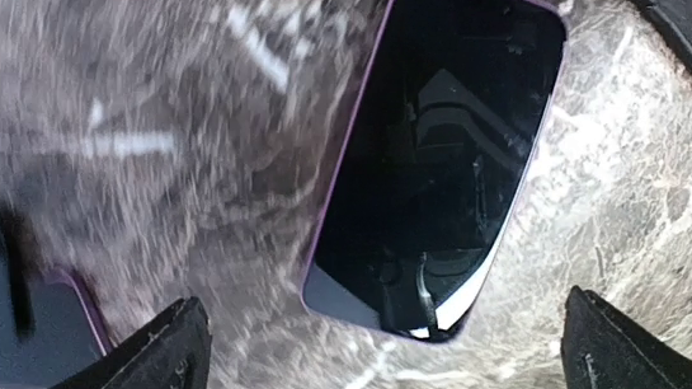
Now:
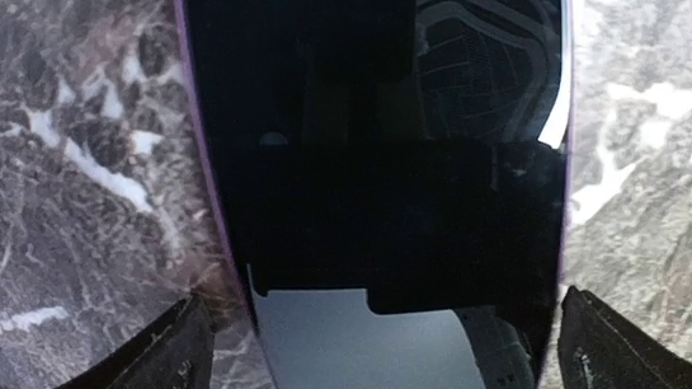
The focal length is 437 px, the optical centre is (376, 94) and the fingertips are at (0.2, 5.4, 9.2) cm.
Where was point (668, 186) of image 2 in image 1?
[579, 183]
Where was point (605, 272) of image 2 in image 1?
[529, 226]
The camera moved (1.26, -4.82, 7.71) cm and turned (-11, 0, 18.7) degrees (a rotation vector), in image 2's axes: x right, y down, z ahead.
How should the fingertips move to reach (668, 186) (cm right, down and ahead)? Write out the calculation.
In image 1: (579, 183)
Lens distortion: too large to triangulate
Estimated depth ≈ 9.4 cm
Right of the camera ≈ 7.6 cm
Down from the camera ≈ 2.4 cm
Offset = (right, down, depth) - fingertips = (7.6, 2.4, 9.4) - (0.2, 5.4, 9.2) = (7.4, -3.0, 0.2) cm
Would closing now pinch that exact spot? no
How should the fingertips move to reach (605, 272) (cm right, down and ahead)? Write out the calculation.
In image 1: (529, 226)
Lens distortion: too large to triangulate
Estimated depth ≈ 9.8 cm
Right of the camera ≈ 6.0 cm
Down from the camera ≈ 4.7 cm
Offset = (right, down, depth) - fingertips = (6.0, 4.7, 9.8) - (0.2, 5.4, 9.2) = (5.8, -0.7, 0.6) cm
Would closing now pinch that exact spot? no
